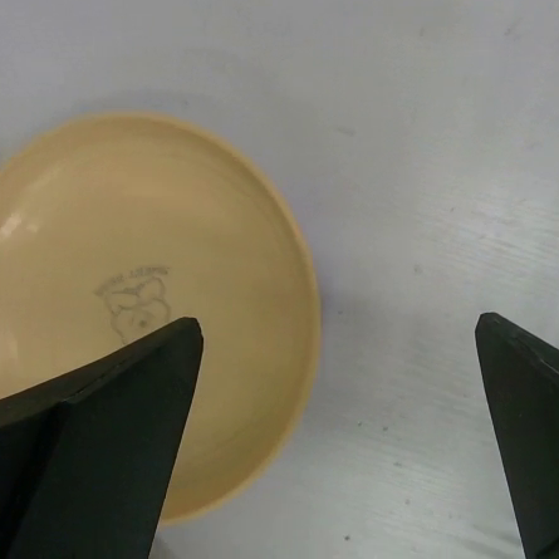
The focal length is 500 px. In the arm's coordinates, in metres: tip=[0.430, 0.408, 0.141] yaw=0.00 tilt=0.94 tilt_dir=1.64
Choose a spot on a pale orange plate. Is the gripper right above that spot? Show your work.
Pale orange plate: at (128, 222)
Going straight down, the gripper lands at: (366, 310)
Error right in the image ≈ -0.131 m
Error up in the image ≈ 0.049 m
Image right, in the arm's axes = (cos(yaw), sin(yaw)) = (cos(0.00), sin(0.00)) = (1.000, 0.000)
Image up, in the arm's axes = (-sin(yaw), cos(yaw)) = (0.000, 1.000)
Move = error right × image right + error up × image up = -0.131 × (1.000, 0.000) + 0.049 × (0.000, 1.000) = (-0.131, 0.049) m
New position = tip + move = (0.430, 0.408) + (-0.131, 0.049) = (0.299, 0.457) m
Distance to move = √((-0.131)² + 0.049²) = 0.140 m
Lined up (within 0.02 m)? 0.140 ≥ 0.02, so no
